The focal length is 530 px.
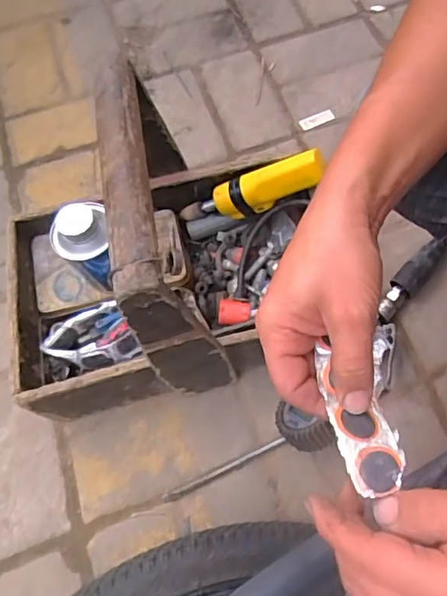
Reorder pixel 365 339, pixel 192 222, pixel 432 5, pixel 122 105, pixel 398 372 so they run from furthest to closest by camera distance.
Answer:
1. pixel 192 222
2. pixel 398 372
3. pixel 122 105
4. pixel 432 5
5. pixel 365 339

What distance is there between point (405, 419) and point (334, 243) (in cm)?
36.5

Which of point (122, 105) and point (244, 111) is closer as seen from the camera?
point (122, 105)

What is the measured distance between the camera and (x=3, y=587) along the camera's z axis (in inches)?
23.16

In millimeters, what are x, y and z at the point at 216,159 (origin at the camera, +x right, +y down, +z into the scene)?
(-3, -202, 763)

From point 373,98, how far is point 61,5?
0.79 m

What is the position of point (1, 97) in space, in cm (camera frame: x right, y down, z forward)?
(-32.4, -30.8, 85.5)

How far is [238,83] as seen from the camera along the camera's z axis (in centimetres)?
80.7

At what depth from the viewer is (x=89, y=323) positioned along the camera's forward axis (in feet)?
2.07

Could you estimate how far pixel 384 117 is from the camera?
0.30 meters

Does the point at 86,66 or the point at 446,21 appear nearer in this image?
the point at 446,21

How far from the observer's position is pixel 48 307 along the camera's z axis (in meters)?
0.65

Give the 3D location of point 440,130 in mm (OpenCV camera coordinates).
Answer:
(139, -107, 310)

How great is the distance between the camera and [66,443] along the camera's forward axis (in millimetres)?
635

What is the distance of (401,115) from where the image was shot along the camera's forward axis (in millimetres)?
302

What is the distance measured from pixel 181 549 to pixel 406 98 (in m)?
0.41

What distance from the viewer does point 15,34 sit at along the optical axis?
909 mm

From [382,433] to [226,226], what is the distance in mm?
425

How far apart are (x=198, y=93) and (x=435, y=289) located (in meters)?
0.47

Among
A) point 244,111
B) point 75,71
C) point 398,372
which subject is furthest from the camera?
point 75,71

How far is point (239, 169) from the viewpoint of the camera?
630mm

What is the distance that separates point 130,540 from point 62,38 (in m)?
0.76
